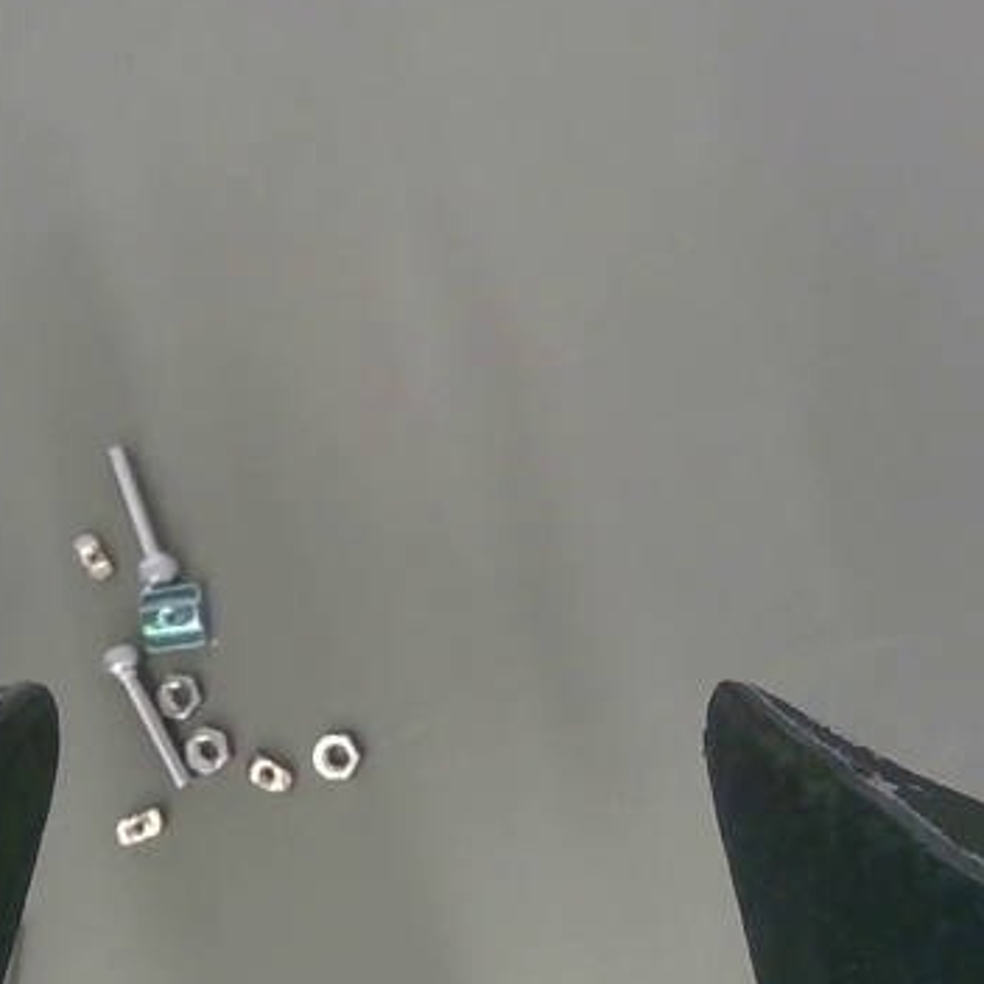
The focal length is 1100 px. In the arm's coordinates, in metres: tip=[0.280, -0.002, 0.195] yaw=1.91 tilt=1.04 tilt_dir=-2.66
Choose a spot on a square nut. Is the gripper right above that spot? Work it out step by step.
Square nut: at (171, 613)
Where the gripper would land: (526, 710)
Offset right in the picture ~ -0.111 m
Offset up in the picture ~ 0.030 m
Picture right, in the arm's axes = (cos(yaw), sin(yaw)) = (cos(1.91), sin(1.91)) = (-0.333, 0.943)
Picture up, in the arm's axes = (-sin(yaw), cos(yaw)) = (-0.943, -0.333)
Move = offset right * picture right + offset up * picture up = -0.111 * (-0.333, 0.943) + 0.030 * (-0.943, -0.333) = (0.009, -0.115) m
Goal = tip + move = (0.280, -0.002) + (0.009, -0.115) = (0.289, -0.117) m
Distance to move = sqrt(0.009**2 + (-0.115)**2) = 0.115 m
Lined up (within 0.02 m)? 0.115 >= 0.02, so no
